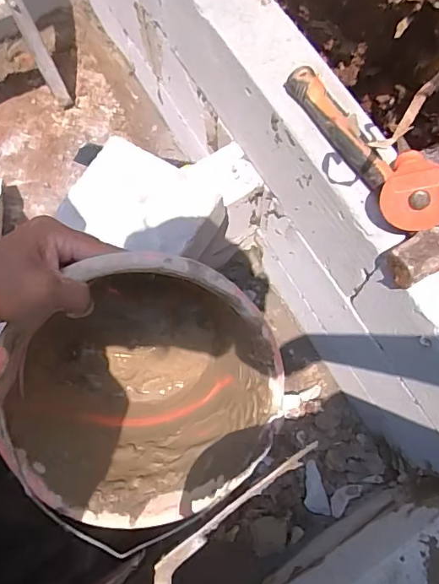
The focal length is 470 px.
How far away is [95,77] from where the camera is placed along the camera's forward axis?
1.430 metres

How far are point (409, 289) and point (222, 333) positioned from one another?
0.746 feet

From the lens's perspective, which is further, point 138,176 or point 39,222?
point 138,176

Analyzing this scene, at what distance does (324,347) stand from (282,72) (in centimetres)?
58.0

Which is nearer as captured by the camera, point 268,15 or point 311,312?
point 268,15

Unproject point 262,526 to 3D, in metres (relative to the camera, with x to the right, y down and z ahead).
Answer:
(0.095, 0.512, 1.041)

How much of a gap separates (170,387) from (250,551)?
2.132ft

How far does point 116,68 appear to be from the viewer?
1397 millimetres

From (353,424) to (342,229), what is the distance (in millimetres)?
603

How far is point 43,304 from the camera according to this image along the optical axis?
0.339 m

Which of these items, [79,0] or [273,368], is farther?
[79,0]

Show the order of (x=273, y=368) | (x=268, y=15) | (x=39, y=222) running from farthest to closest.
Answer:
1. (x=268, y=15)
2. (x=273, y=368)
3. (x=39, y=222)

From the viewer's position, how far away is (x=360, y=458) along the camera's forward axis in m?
1.038

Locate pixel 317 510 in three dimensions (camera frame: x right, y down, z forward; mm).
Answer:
(207, 463, 1007)

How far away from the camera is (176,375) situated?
0.563 m

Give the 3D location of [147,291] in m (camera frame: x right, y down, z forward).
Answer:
(-0.080, -0.001, 0.531)

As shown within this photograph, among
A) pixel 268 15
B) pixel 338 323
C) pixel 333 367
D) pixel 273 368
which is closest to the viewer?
pixel 273 368

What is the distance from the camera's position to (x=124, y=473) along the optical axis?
468mm

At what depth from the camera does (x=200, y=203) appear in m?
0.700

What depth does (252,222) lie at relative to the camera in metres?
0.977

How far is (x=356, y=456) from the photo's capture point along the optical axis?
104.2cm

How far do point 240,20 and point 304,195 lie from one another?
26.7cm

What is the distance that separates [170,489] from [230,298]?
204mm
